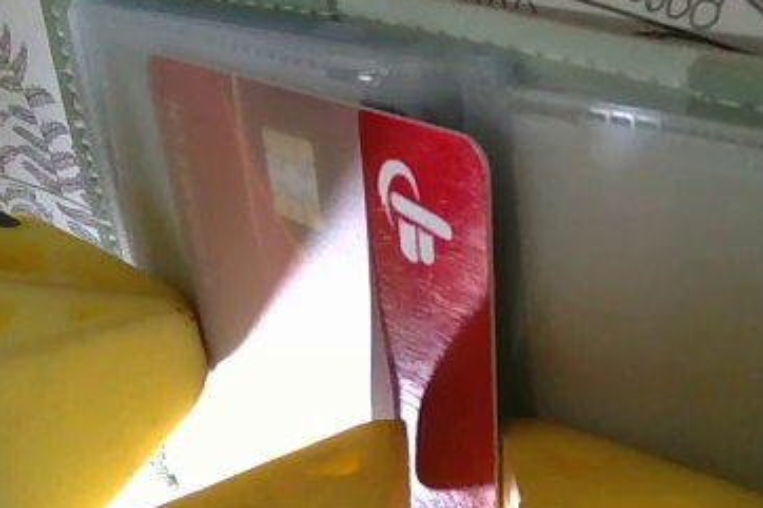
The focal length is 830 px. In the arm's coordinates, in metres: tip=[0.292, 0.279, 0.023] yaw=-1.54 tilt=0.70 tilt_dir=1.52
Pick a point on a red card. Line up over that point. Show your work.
Red card: at (426, 251)
Going straight down, the gripper lands at: (453, 458)
Offset right in the picture: about -0.002 m
Offset up in the picture: about 0.026 m
Picture right, in the arm's axes = (cos(yaw), sin(yaw)) = (cos(-1.54), sin(-1.54)) = (0.031, -1.000)
Picture up, in the arm's axes = (-sin(yaw), cos(yaw)) = (1.000, 0.031)
Move = offset right * picture right + offset up * picture up = -0.002 * (0.031, -1.000) + 0.026 * (1.000, 0.031) = (0.026, 0.003) m
Goal = tip + move = (0.292, 0.279) + (0.026, 0.003) = (0.318, 0.282) m
Length of the move = sqrt(0.026^2 + 0.003^2) = 0.026 m
Lined up already (within 0.02 m)? 0.026 >= 0.02, so no
